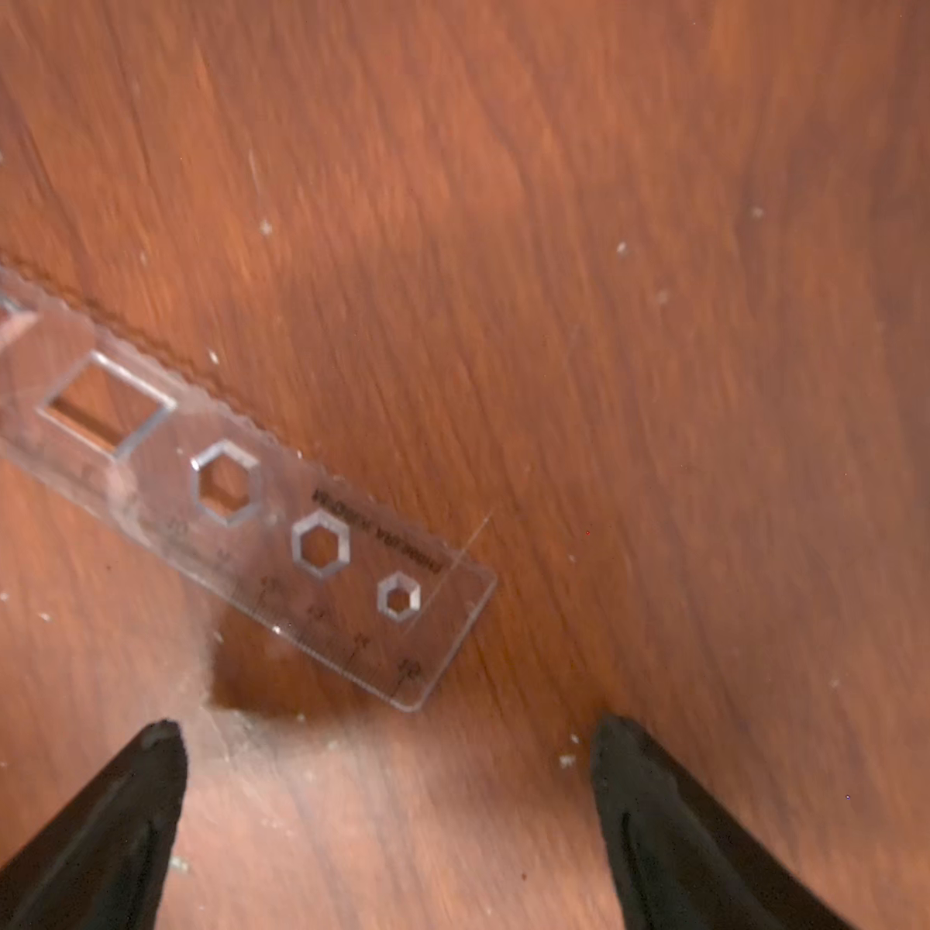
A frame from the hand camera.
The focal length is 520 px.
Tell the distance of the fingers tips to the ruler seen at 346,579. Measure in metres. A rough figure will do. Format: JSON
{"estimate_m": 0.03}
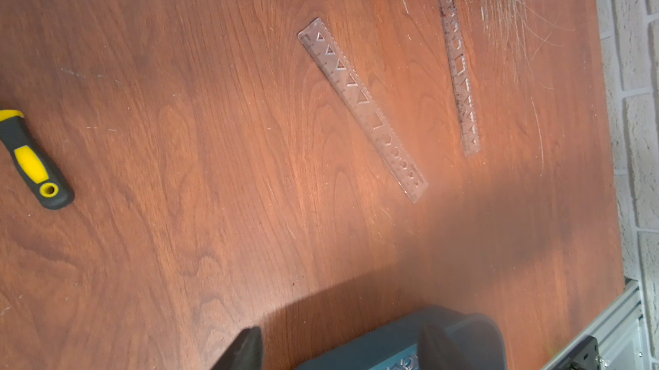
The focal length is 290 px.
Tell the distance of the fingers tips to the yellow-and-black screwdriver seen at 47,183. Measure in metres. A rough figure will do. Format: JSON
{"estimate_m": 0.21}
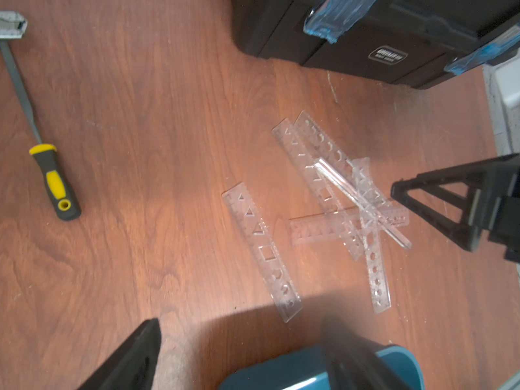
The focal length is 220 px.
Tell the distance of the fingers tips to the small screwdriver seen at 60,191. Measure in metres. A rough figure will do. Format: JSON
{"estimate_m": 0.18}
